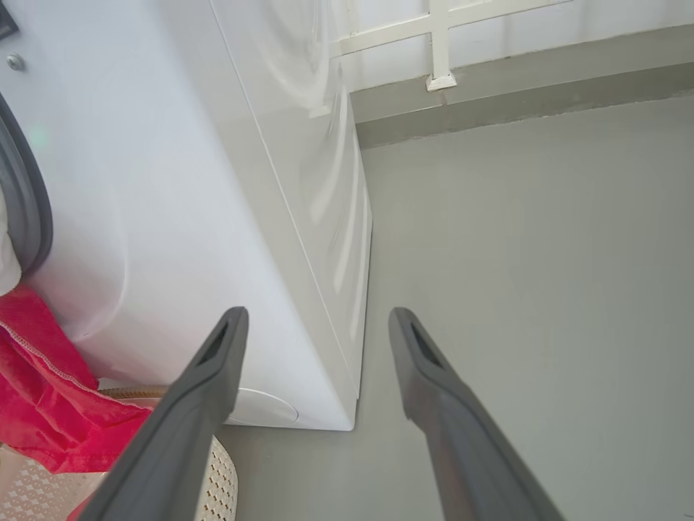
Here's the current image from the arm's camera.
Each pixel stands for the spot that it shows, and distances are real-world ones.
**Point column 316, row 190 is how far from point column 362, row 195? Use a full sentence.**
The Euclidean distance from point column 362, row 195 to point column 316, row 190 measures 11.7 inches.

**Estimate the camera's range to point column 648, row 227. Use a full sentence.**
The photo places point column 648, row 227 at a depth of 22.1 inches.

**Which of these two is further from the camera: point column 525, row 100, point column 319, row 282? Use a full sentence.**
Measured from the camera, the farther of point column 525, row 100 and point column 319, row 282 is point column 525, row 100.

